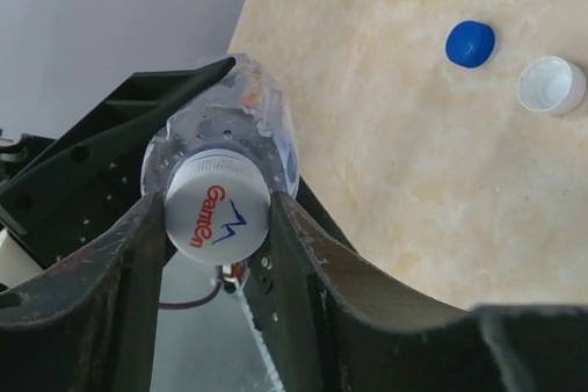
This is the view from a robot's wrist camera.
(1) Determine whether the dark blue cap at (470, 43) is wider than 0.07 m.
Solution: No
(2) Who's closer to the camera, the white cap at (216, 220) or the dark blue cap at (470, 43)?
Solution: the white cap
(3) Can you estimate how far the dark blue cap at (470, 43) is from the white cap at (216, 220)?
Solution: Best guess: 252 mm.
